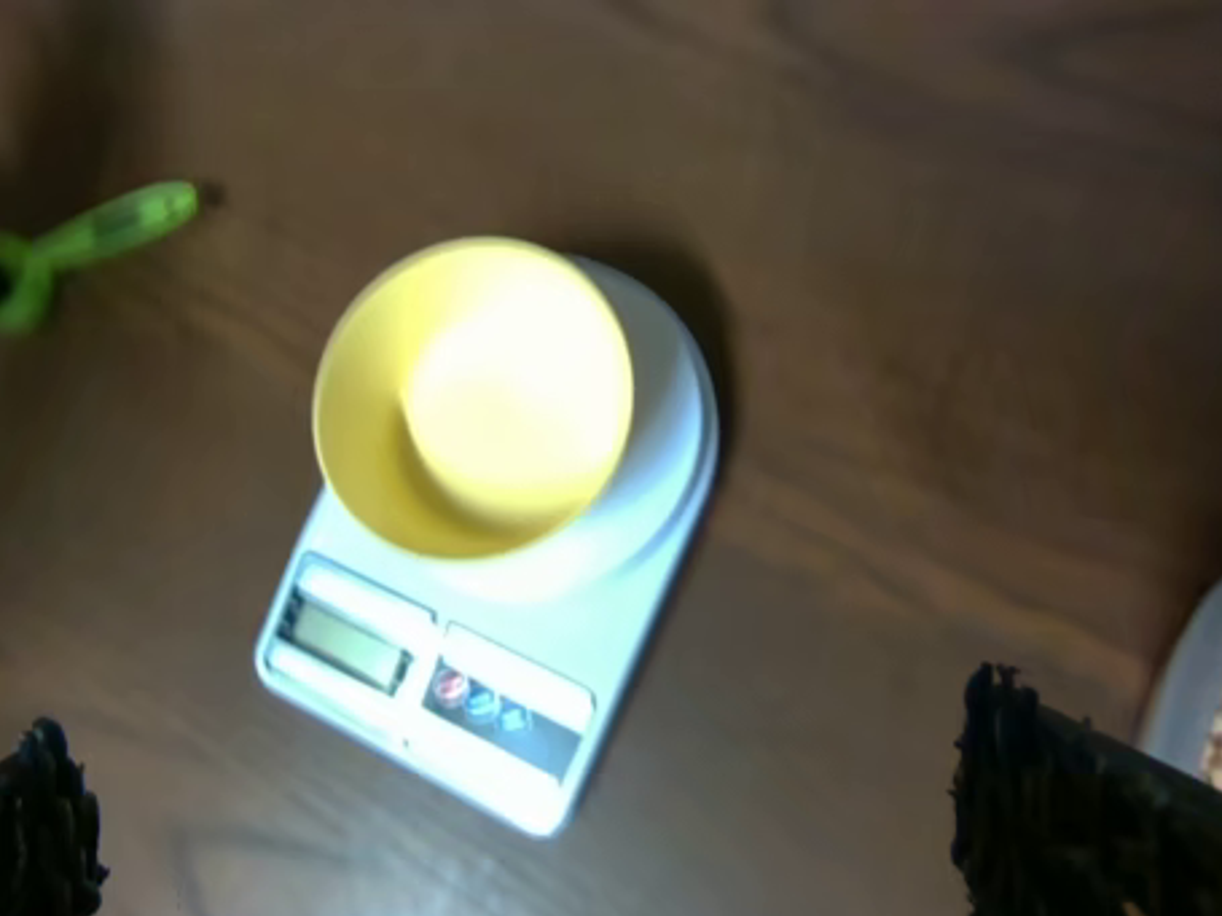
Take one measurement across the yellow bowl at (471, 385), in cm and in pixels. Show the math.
Real size ~ 11.7 cm
Edges: (474, 240), (474, 557)
Size in pixels = 557 - 240 = 317 px
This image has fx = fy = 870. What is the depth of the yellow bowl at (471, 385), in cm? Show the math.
Distance = focal length * real size / size in pixels = 870 * 11.7 / 317 = 32.1 cm
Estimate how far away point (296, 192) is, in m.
0.448
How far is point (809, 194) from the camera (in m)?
0.377
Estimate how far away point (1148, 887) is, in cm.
6.3
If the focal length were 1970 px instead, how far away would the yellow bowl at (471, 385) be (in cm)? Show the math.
Distance = focal length * real size / size in pixels = 1970 * 11.7 / 317 = 72.7 cm
